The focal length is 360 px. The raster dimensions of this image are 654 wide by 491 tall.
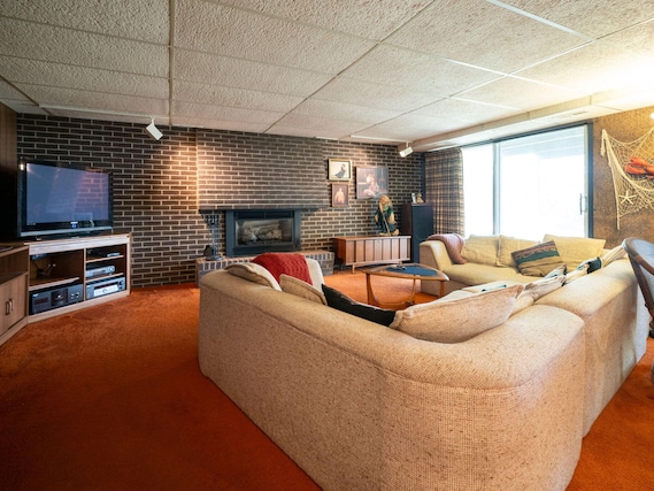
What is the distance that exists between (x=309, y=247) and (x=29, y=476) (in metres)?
4.88

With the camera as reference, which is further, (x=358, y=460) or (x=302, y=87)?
(x=302, y=87)

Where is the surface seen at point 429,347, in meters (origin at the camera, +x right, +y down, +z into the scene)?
(0.29, 0.29, 1.04)

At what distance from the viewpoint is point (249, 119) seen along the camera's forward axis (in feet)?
15.0

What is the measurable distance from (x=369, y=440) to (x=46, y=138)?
5.08 m

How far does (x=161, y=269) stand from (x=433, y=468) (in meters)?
4.79

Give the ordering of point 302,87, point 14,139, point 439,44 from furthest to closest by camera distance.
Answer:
point 14,139 > point 302,87 > point 439,44

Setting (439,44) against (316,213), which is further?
(316,213)

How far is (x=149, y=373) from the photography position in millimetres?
2318

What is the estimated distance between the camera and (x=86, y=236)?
4113 millimetres

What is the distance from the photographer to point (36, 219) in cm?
352

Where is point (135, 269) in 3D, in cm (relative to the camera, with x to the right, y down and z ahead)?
(-258, 32, 482)

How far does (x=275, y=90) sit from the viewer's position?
346 centimetres

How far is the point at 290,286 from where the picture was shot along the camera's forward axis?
176 centimetres

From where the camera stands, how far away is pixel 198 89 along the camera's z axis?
3.38 metres

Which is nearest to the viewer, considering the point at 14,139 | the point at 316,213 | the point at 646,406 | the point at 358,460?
the point at 358,460

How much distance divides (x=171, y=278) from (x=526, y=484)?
16.1ft

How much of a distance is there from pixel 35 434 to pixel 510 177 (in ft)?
19.7

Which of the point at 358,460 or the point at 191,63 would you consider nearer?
the point at 358,460

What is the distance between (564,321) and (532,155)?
4691 mm

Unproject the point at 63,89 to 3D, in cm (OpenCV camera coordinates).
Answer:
(-245, -146, 333)

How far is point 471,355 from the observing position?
3.25ft

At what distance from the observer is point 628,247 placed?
229 centimetres
